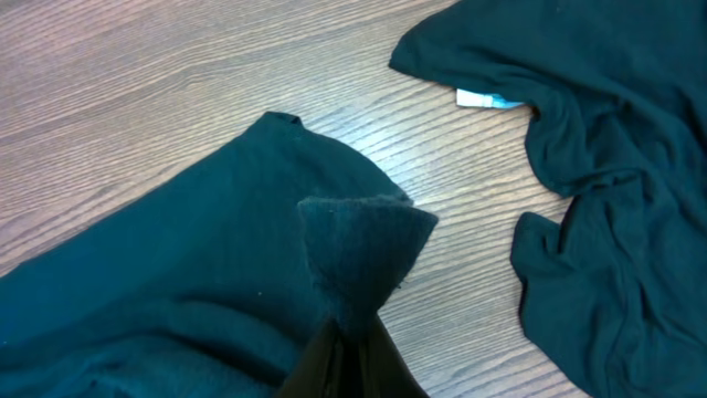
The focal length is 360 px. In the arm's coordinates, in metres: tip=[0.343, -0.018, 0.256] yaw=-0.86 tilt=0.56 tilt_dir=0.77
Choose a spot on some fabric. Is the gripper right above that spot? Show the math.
Fabric: at (600, 60)
Going straight down, the gripper lands at: (360, 266)
Error right in the picture ≈ 0.227 m
Error up in the picture ≈ 0.194 m
Picture right, in the arm's axes = (cos(yaw), sin(yaw)) = (cos(-0.86), sin(-0.86)) = (0.652, -0.758)
Picture up, in the arm's axes = (-sin(yaw), cos(yaw)) = (0.758, 0.652)
Move = error right × picture right + error up × picture up = 0.227 × (0.652, -0.758) + 0.194 × (0.758, 0.652) = (0.295, -0.046) m
Goal = tip + move = (0.343, -0.018) + (0.295, -0.046) = (0.638, -0.064) m
Length of the move = √(0.295² + (-0.046)²) = 0.299 m
Lined up (within 0.02 m)? 0.299 ≥ 0.02, so no
